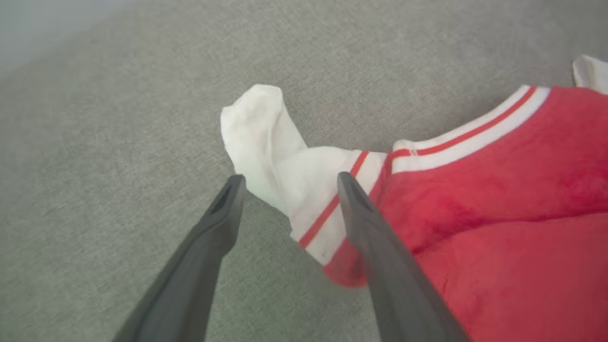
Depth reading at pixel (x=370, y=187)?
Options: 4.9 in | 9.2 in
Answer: 4.9 in
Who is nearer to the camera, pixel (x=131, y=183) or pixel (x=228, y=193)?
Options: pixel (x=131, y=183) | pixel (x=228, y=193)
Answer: pixel (x=228, y=193)
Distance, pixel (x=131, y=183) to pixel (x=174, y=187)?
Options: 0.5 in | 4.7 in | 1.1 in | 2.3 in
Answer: 1.1 in
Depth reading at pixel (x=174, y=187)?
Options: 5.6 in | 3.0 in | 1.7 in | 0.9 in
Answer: 5.6 in
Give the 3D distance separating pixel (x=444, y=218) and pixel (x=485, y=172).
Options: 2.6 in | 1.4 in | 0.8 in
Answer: 1.4 in
